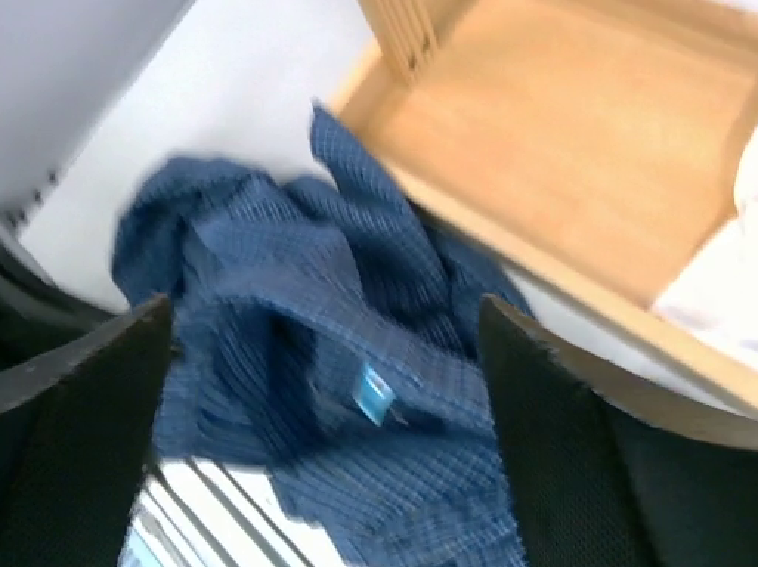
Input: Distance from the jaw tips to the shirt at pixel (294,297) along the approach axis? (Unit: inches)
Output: 3.3 inches
